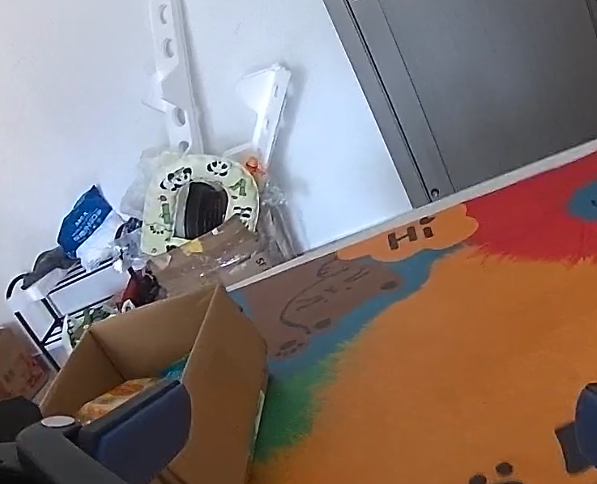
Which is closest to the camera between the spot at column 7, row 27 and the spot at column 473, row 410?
The spot at column 473, row 410 is closer to the camera.
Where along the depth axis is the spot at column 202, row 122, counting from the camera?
Around 207 cm.
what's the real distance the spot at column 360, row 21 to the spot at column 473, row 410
174 cm
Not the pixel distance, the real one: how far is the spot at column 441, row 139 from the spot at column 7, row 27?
~166 cm
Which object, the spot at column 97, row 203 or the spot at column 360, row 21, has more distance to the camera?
The farther one is the spot at column 97, row 203.
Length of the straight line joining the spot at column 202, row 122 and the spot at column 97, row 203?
I'd say 53 cm.
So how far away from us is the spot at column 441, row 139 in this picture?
Estimated at 205 cm.
